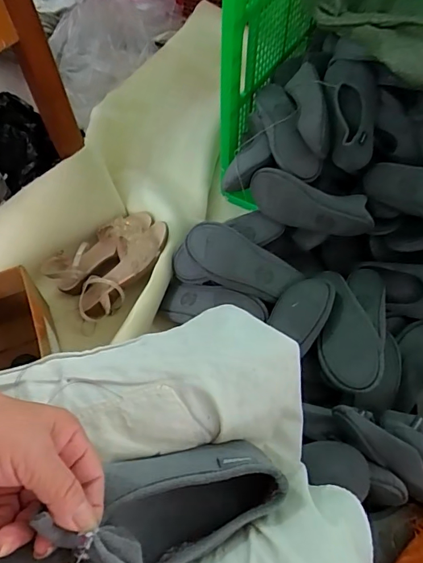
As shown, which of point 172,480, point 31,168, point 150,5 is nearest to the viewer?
point 172,480

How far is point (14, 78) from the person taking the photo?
1.438 meters

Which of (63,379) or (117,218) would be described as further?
(117,218)

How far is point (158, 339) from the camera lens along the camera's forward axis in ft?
1.375

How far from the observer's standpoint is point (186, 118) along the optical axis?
1191 millimetres

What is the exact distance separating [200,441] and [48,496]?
0.146m

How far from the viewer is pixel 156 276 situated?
0.885 metres

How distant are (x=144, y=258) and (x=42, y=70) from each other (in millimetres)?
365

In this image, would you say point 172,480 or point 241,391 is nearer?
point 172,480

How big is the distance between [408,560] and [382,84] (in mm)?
779

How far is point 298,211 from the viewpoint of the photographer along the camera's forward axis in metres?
0.795

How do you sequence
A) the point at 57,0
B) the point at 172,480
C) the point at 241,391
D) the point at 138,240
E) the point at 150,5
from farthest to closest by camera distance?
1. the point at 57,0
2. the point at 150,5
3. the point at 138,240
4. the point at 241,391
5. the point at 172,480

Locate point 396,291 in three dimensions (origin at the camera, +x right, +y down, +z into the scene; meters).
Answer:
(0.356, 0.020, 0.826)

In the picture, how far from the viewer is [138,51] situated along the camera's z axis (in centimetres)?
128.7

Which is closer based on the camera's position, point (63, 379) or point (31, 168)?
point (63, 379)

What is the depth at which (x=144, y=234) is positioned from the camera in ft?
2.948

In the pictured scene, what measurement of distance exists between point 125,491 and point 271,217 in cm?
61.8

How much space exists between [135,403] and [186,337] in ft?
0.270

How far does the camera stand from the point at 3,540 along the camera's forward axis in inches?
9.68

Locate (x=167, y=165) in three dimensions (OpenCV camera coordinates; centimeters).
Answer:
(-11.7, -30.9, 114.2)

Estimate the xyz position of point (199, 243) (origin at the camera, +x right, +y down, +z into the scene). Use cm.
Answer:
(-2.3, -7.0, 79.7)

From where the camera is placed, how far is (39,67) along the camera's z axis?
0.679 m

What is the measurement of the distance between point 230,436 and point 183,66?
1.145 metres
